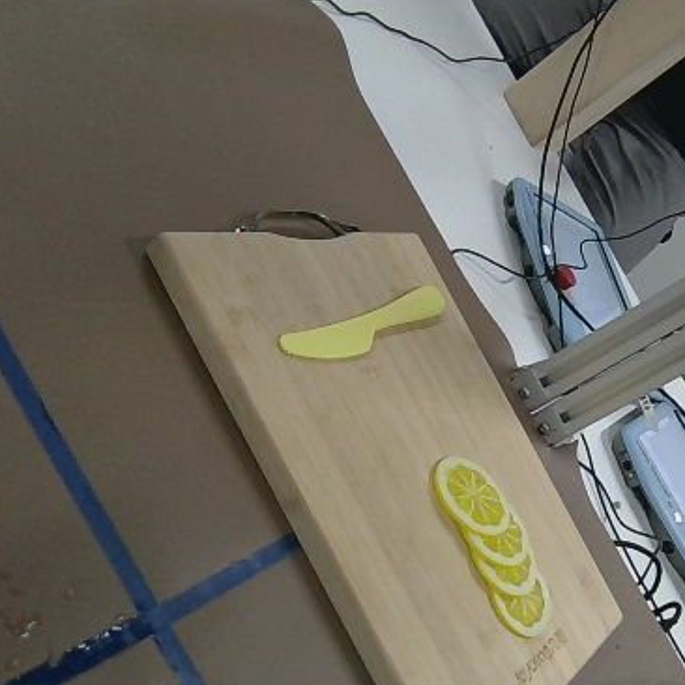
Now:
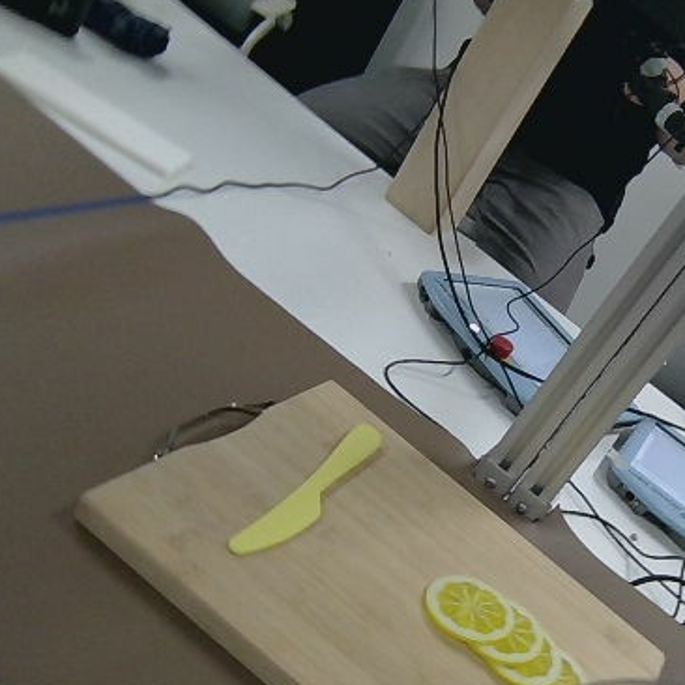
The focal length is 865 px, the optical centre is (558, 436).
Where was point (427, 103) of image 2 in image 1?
[576, 22]
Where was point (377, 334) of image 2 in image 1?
[456, 216]
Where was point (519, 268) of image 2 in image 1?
[600, 214]
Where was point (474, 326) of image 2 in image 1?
[546, 248]
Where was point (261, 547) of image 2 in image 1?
[307, 355]
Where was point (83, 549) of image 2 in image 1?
[144, 284]
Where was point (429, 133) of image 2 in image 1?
[571, 49]
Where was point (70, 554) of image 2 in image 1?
[130, 283]
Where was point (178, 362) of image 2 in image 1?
[283, 152]
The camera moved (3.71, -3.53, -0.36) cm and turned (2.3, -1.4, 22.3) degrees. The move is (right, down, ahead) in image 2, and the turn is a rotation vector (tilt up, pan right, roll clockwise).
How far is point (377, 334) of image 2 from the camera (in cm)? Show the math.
Match in image 1: (456, 216)
Lens distortion: small
Without the rotation = (456, 216) rotated by (-2.3, 1.4, -22.3) degrees = (409, 303)
Disparity in x = 409 - 377 = 32 px
Pixels from centre = 409 - 558 = -149 px
Depth = (focal length * move right - pixels from centre * move ahead) / disparity = (865 * 3.71 - (-149) * (-0.36)) / 32 = (3209.15 - 53.64) / 32 = 3155.51 / 32 = 98.6 cm
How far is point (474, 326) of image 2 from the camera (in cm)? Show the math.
Match in image 1: (546, 248)
Lens distortion: small
Without the rotation = (546, 248) rotated by (-2.3, 1.4, -22.3) degrees = (503, 298)
Disparity in x = 503 - 474 = 29 px
Pixels from centre = 503 - 558 = -55 px
Depth = (focal length * move right - pixels from centre * move ahead) / disparity = (865 * 3.71 - (-55) * (-0.36)) / 29 = (3209.15 - 19.8) / 29 = 3189.35 / 29 = 110.0 cm
